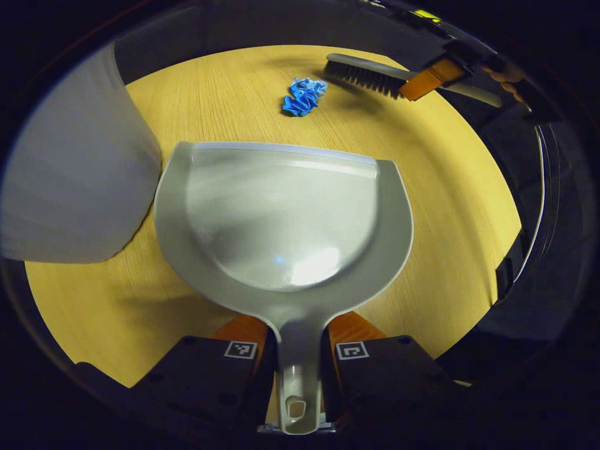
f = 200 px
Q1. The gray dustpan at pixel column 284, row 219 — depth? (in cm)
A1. 15.4 centimeters

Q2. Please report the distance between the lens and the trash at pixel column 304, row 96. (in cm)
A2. 18.2 centimeters

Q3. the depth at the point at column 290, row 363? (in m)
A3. 0.088 meters

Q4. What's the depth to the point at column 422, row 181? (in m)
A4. 0.212 meters

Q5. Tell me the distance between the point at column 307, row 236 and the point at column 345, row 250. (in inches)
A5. 1.3 inches

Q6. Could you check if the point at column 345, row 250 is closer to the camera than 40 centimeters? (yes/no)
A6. Yes

